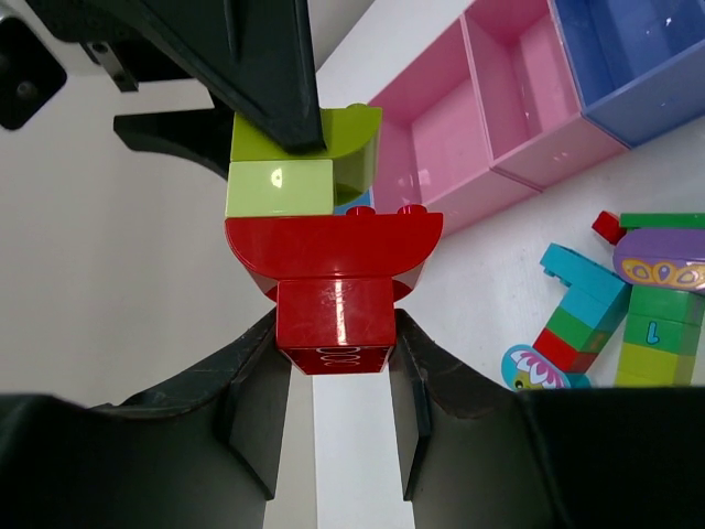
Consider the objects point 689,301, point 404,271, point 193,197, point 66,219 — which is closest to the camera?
point 404,271

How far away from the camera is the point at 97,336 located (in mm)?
487

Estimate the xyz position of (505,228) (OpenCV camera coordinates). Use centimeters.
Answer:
(14.1, -4.0, 40.7)

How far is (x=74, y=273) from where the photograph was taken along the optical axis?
0.492 m

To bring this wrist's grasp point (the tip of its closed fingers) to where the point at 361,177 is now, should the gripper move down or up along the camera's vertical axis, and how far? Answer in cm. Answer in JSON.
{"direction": "up", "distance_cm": 4.8}

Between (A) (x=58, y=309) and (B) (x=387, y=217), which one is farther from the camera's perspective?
(A) (x=58, y=309)

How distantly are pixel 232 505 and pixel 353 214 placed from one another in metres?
0.080

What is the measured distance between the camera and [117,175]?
0.555m

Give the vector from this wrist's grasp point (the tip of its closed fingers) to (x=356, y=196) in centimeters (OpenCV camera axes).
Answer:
(0.6, -4.3, 0.8)

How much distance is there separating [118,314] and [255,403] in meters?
0.487

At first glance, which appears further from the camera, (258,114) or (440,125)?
(440,125)

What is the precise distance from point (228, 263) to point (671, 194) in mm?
514

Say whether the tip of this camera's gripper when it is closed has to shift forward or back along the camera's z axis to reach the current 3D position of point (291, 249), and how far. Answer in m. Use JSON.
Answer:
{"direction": "back", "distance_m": 0.027}

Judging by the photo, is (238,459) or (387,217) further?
(387,217)

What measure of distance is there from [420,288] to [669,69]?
29.6cm

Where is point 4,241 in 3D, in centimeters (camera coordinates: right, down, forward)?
(-37.9, -3.1, 46.1)

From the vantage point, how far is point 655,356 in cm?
26.5

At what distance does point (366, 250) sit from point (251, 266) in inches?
1.27

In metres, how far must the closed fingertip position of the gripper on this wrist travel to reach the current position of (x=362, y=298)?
0.033

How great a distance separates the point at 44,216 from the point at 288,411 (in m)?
0.387

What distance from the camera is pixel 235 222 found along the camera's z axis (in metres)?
0.124

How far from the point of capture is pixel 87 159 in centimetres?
53.8

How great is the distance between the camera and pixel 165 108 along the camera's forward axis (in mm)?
628

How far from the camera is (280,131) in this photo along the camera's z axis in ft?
0.407

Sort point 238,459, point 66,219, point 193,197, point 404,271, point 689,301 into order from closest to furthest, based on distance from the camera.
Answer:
point 238,459
point 404,271
point 689,301
point 66,219
point 193,197

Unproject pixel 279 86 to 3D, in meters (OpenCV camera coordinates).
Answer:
(-0.022, -0.053, 0.124)

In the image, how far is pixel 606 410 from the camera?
32 millimetres
